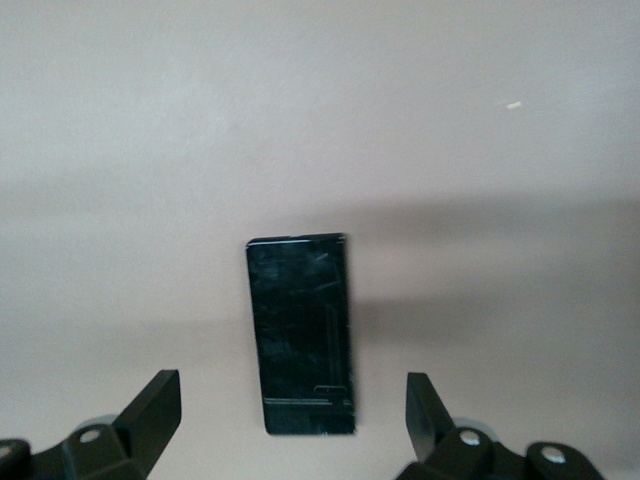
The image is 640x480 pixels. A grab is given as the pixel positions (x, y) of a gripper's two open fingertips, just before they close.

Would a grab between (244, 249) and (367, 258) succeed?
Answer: No

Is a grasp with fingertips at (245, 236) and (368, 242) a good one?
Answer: No

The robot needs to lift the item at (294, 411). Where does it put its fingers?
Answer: [[246, 340], [363, 336]]

